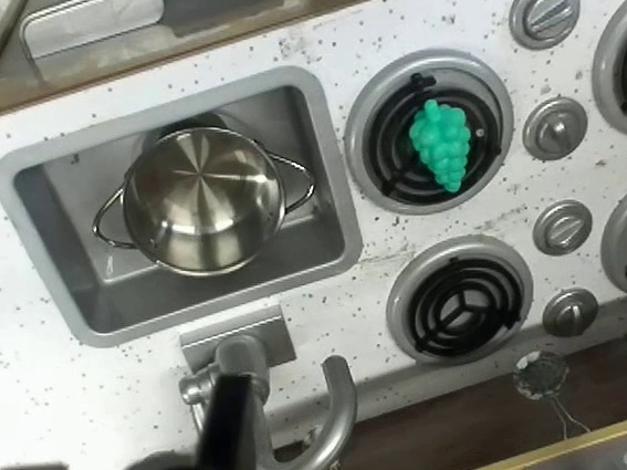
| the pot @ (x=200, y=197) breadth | 5.0 in |
